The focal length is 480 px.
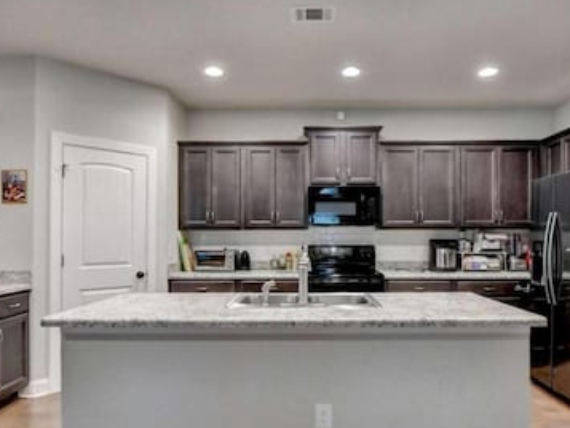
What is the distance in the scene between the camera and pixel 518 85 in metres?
4.68

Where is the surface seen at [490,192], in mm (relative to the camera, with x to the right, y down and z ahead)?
(2178, -216, 5151)

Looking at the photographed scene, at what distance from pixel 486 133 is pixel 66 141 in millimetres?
4319

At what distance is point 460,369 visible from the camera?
7.37 ft

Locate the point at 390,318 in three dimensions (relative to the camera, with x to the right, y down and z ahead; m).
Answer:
(0.47, 0.47, 2.12)

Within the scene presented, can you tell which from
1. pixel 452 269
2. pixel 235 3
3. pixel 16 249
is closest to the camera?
pixel 235 3

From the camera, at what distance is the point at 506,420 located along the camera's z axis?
2231 millimetres

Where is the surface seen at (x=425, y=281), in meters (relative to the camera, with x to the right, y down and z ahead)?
(1.37, 0.67, 4.70)

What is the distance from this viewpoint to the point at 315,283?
4746 millimetres

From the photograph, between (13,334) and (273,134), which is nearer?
(13,334)

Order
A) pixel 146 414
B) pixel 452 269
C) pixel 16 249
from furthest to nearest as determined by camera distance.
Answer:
1. pixel 452 269
2. pixel 16 249
3. pixel 146 414

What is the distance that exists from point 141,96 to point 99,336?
2.87m

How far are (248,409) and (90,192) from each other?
8.76ft

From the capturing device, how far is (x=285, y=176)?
5153 millimetres

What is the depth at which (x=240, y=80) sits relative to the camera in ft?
14.8

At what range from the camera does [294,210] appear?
16.8 feet

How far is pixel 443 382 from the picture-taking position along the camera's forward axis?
2240 mm

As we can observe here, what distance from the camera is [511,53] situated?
3.88 m

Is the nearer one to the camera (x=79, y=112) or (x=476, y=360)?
(x=476, y=360)

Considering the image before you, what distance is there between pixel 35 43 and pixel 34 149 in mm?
789

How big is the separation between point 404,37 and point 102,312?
2.76 m

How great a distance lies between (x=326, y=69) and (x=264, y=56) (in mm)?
588
